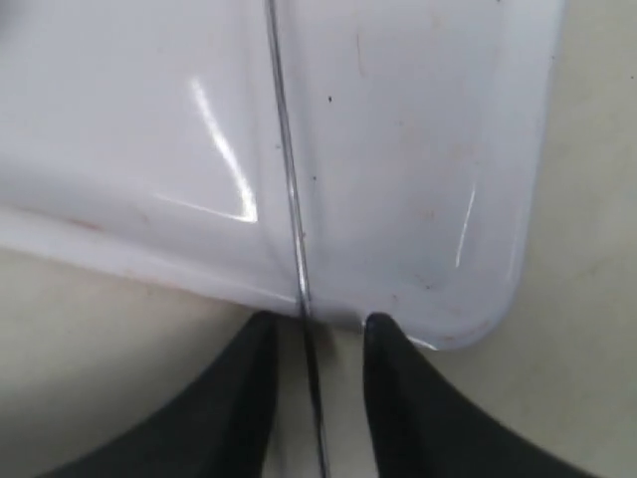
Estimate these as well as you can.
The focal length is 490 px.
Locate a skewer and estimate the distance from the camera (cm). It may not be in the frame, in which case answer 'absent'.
(287, 160), 12.9cm

